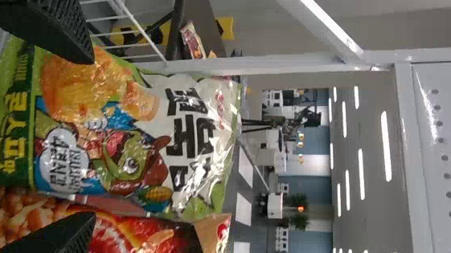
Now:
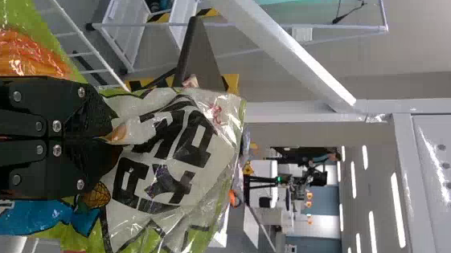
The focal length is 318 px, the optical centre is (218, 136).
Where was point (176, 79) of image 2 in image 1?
[173, 27]
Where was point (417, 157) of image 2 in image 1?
[414, 101]
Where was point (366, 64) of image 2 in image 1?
[362, 3]
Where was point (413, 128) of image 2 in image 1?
[412, 76]
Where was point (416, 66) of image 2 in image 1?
[413, 3]
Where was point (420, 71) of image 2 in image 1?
[417, 9]
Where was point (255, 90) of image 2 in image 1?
[250, 33]
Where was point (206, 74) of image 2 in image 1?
[201, 19]
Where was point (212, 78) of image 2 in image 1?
[208, 23]
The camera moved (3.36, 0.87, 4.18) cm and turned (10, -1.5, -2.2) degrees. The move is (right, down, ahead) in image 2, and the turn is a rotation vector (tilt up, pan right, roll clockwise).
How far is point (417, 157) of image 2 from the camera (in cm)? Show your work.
In image 1: (414, 101)
Lens distortion: small
With the camera's turn undone = (414, 101) rotated by (-10, 1.5, 2.2) degrees = (425, 164)
Parallax in x = 425 - 417 = 8 px, too small to triangulate
Depth by eye ~ 25.0 cm
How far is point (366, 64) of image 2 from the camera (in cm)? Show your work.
In image 1: (362, 3)
Lens distortion: small
With the camera's turn undone = (362, 3) rotated by (-10, 1.5, 2.2) degrees = (368, 69)
Parallax in y = 69 - 64 = 5 px, too small to triangulate
Depth by eye ~ 171.8 cm
